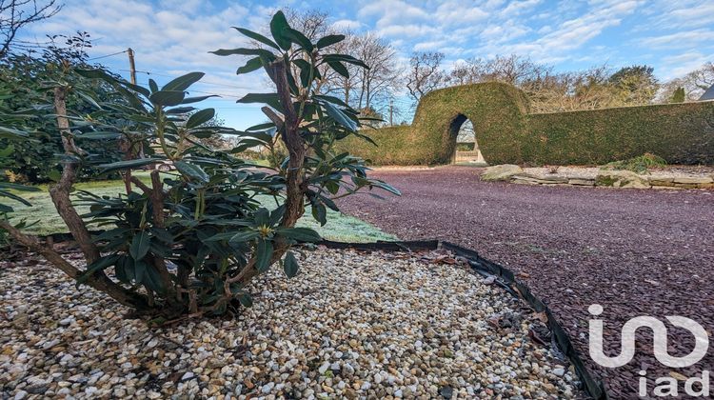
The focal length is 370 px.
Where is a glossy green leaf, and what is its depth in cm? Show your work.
Pixel: (128, 164)
Edges: (100, 168), (160, 159)
Apparent size = sqrt((160 - 100)^2 + (168 - 159)^2) = 61 px
Actual size ≈ 15.8 cm
Distance = focal length * actual size / apparent size = 370 * 15.8 / 61 = 95.8 cm
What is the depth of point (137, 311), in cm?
125.3
